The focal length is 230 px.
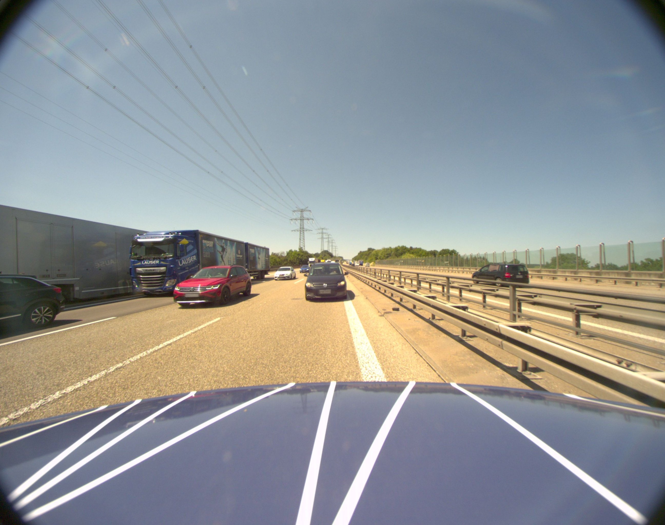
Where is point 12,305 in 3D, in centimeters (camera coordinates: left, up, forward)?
(801, -100, 582)

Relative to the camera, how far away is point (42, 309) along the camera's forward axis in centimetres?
652

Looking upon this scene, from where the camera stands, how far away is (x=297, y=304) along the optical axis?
9.71 meters

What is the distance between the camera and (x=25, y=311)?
6.12m

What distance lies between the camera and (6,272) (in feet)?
28.3

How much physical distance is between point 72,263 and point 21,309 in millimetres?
6419

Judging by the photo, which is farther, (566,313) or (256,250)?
(256,250)

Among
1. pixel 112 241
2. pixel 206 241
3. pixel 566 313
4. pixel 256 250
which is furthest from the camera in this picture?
pixel 256 250

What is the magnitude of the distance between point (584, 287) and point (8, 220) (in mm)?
32747

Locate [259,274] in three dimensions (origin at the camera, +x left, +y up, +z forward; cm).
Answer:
(843, -101, 2641)

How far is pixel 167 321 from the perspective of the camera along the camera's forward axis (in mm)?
7476

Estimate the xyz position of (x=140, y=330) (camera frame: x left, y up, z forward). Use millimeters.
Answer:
(5311, -1796, 6433)

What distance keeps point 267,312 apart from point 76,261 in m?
10.3

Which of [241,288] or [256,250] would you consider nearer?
[241,288]

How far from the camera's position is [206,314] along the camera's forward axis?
8.22 metres

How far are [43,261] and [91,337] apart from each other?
24.4ft

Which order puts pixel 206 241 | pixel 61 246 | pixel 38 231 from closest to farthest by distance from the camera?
pixel 38 231 → pixel 61 246 → pixel 206 241

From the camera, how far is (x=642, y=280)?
56.3 feet

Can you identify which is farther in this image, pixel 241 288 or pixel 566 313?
pixel 241 288

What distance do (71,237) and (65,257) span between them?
946 millimetres

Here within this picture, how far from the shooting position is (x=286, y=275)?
24187 millimetres

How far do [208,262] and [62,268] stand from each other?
21.4 feet

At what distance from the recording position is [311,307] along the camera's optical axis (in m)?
9.06
